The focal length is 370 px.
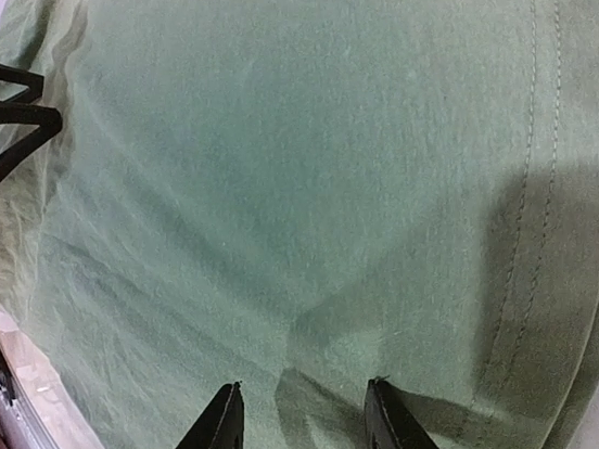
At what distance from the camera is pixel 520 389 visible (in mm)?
73

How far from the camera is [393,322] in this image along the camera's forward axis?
9.0 cm

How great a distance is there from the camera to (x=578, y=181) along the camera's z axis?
0.065 meters

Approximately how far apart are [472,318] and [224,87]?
0.103m

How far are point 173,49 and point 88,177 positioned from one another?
0.087 meters

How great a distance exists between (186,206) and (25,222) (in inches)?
8.14

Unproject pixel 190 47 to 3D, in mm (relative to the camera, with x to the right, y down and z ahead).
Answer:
(-42, -68, 127)

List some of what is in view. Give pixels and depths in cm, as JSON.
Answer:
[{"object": "stitched hem", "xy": [538, 169], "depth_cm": 7.0}]

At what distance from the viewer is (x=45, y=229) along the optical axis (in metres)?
0.213

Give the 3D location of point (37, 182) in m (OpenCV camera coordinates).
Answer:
(-0.192, -0.029, 0.224)

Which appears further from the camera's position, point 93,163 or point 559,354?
point 93,163

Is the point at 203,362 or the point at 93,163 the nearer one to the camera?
the point at 203,362

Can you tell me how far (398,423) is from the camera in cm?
7.0

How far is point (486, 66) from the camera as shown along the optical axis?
0.073 meters

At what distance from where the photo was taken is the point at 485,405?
7.7 centimetres

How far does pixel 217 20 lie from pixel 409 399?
5.46 inches

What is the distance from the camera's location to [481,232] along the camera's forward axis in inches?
3.07

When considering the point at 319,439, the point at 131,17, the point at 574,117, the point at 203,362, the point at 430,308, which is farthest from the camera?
the point at 131,17
